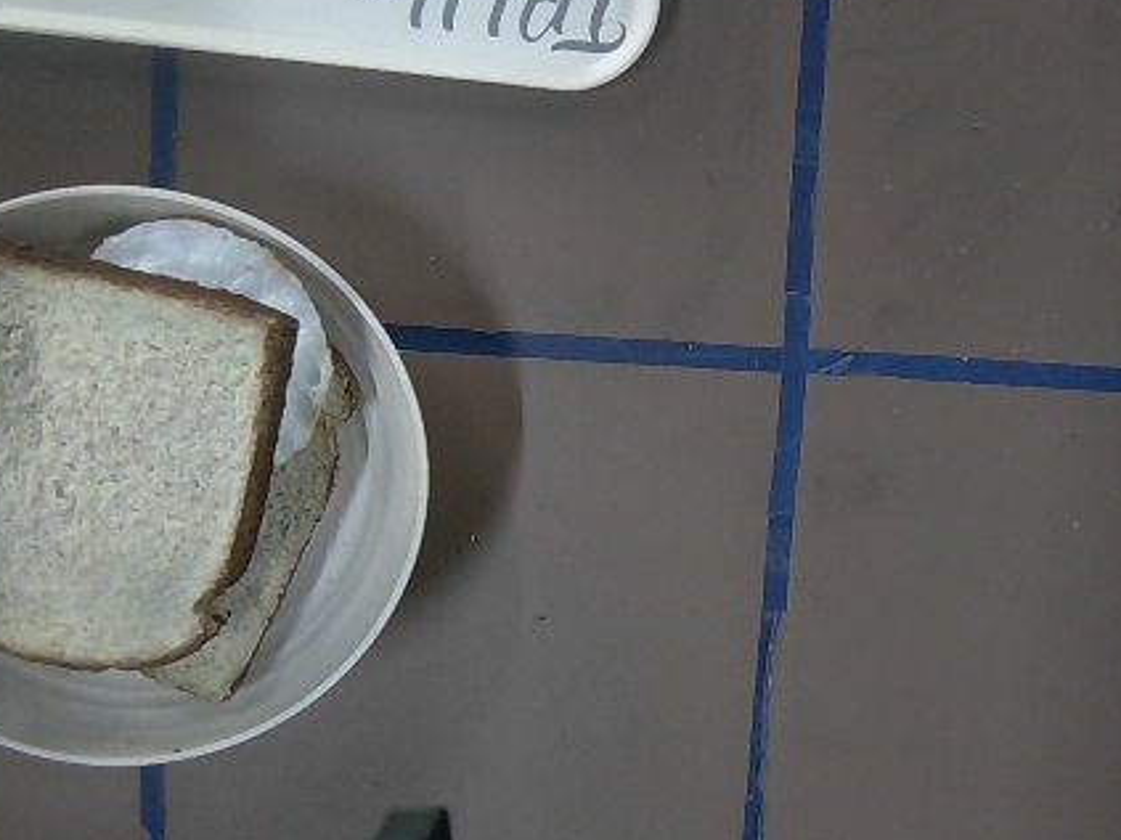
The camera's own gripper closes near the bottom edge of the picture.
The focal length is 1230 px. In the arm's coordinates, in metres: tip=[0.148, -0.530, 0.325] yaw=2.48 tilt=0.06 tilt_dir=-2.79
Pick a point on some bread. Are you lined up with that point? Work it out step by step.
Bread: pixel (115, 396)
Where the gripper would land: (736, 482)
Gap right in the picture ≈ -0.216 m
Gap up in the picture ≈ 0.043 m
Picture right, in the arm's axes = (cos(yaw), sin(yaw)) = (cos(2.48), sin(2.48)) = (-0.789, 0.614)
Picture up, in the arm's axes = (-sin(yaw), cos(yaw)) = (-0.614, -0.789)
Move = gap right × picture right + gap up × picture up = -0.216 × (-0.789, 0.614) + 0.043 × (-0.614, -0.789) = (0.144, -0.167) m
Target = tip + move = (0.148, -0.530) + (0.144, -0.167) = (0.292, -0.697) m
Distance to move = √(0.144² + (-0.167)²) = 0.221 m
Lined up (within 0.02 m)? 0.221 ≥ 0.02, so no
